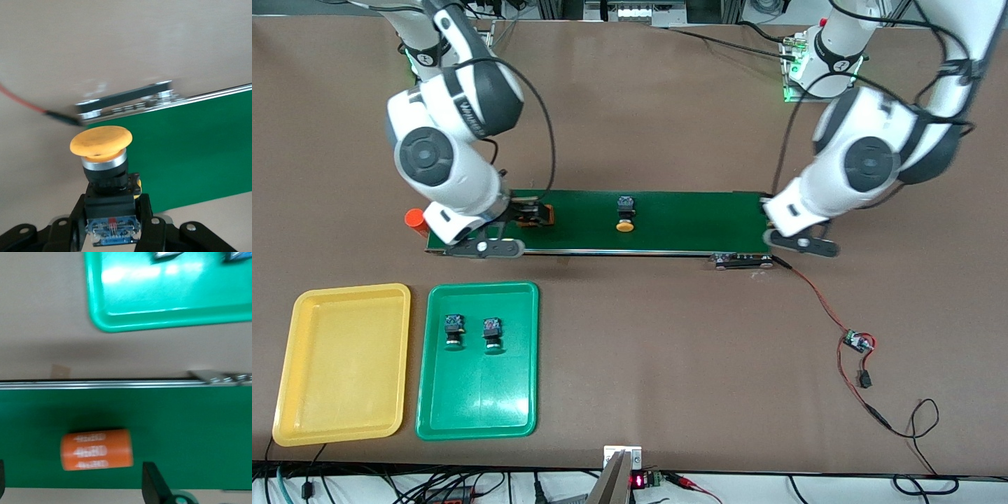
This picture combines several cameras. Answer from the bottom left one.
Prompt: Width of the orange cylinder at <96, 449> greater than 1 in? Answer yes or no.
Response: yes

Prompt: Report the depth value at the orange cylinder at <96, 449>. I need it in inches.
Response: About 10.9 in from the camera.

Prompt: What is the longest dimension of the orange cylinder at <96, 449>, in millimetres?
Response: It measures roughly 84 mm.

